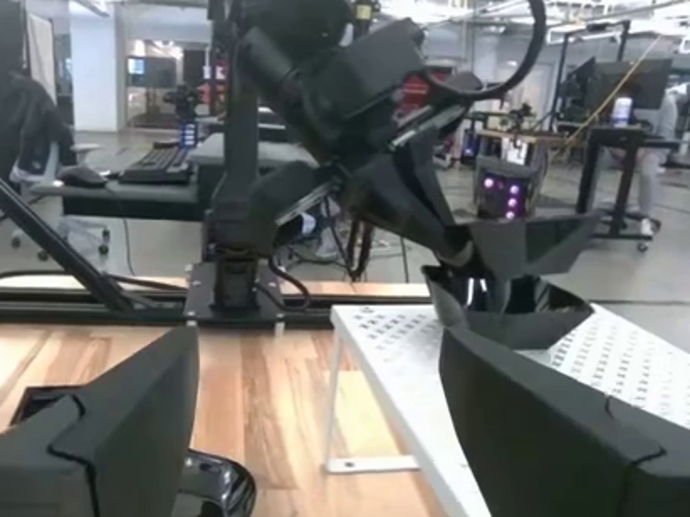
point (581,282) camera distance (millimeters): 3896
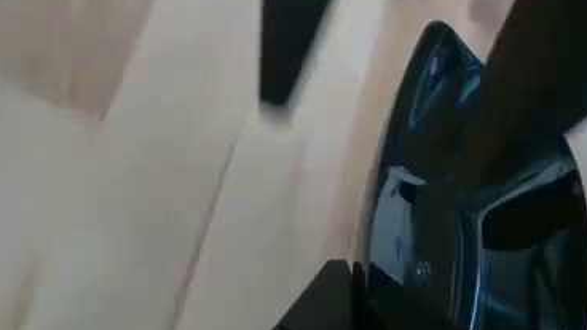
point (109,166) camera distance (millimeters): 168
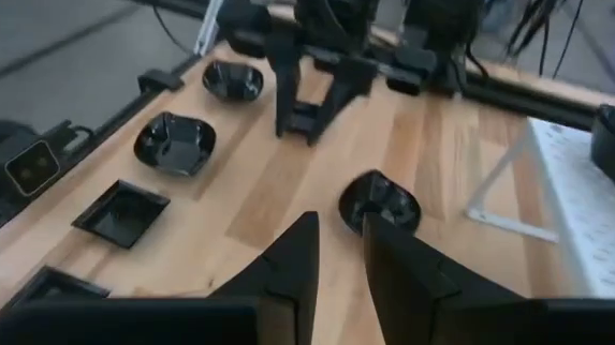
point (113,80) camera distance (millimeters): 1818
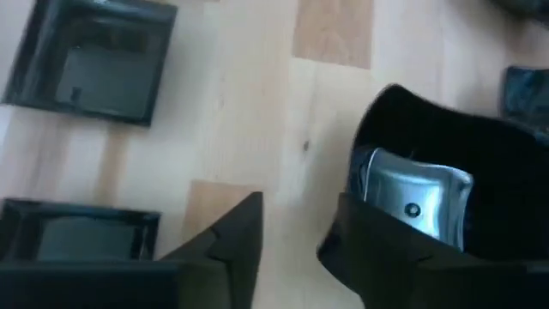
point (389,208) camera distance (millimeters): 121
